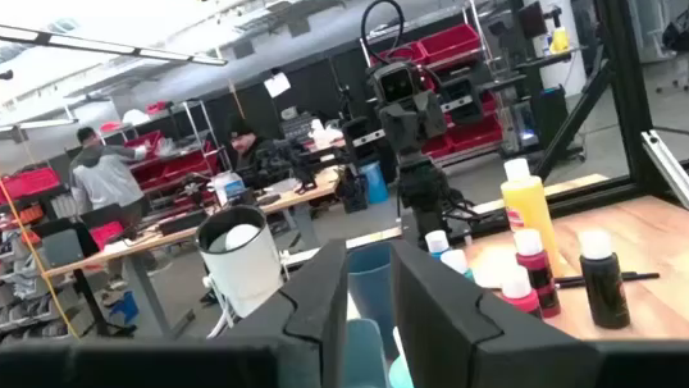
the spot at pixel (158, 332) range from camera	2.81 m
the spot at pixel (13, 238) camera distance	2.35 m
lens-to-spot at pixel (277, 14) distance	4.61 m
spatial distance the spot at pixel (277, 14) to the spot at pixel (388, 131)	4.57 m
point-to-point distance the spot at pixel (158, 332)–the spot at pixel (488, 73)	3.69 m
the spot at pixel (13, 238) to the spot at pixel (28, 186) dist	0.33 m
